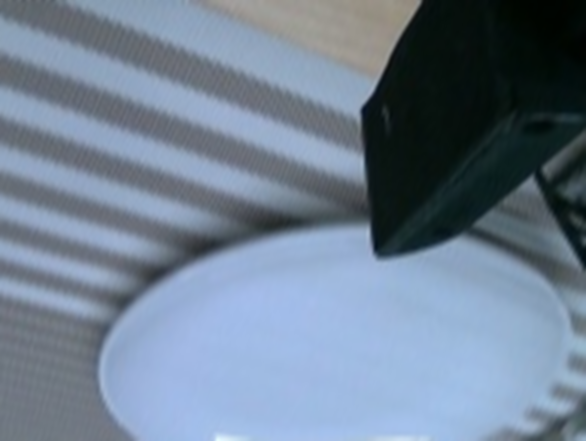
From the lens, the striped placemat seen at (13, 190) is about two hundred twenty-two millimetres away.
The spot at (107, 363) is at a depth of two hundred seventy-three millimetres.
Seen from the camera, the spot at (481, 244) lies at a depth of two hundred forty-four millimetres.
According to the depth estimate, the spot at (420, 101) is seventy-nine millimetres from the camera.
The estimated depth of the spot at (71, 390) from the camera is three hundred sixteen millimetres.
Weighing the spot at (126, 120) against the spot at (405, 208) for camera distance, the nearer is the spot at (405, 208).
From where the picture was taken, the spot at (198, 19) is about one hundred eighty-nine millimetres away.
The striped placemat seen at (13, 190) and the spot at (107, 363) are ninety millimetres apart.
